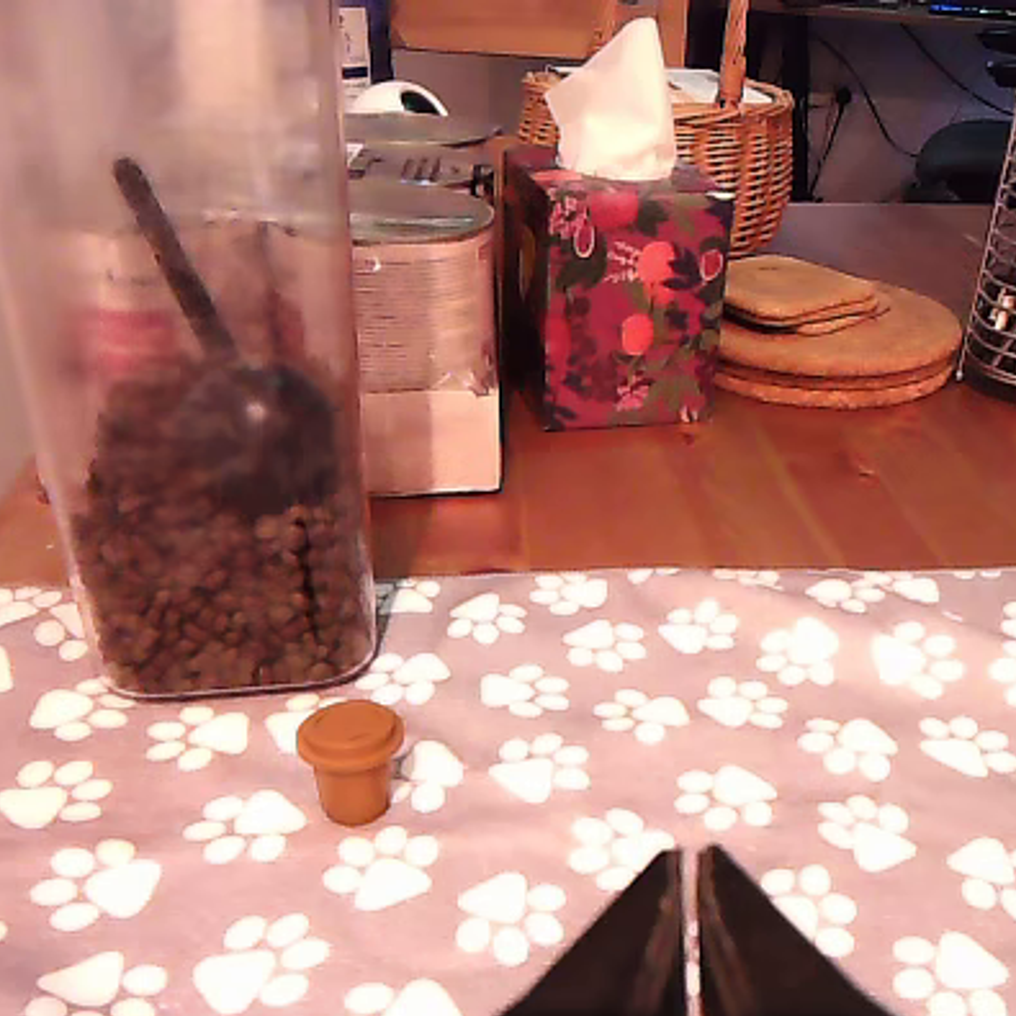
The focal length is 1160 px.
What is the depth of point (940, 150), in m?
2.677
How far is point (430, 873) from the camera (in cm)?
33.6
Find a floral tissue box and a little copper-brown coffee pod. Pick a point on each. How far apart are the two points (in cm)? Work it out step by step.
Floral tissue box: pixel (613, 263), depth ≈ 57.6 cm
Little copper-brown coffee pod: pixel (351, 739), depth ≈ 33.9 cm
Difference across the image ≈ 22.5 cm
Depth difference = 57.6 - 33.9 = 23.7 cm
Distance = √(difference across the image² + depth difference²) = √(22.5² + 23.7²) = 32.7 cm
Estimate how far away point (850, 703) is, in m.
0.418
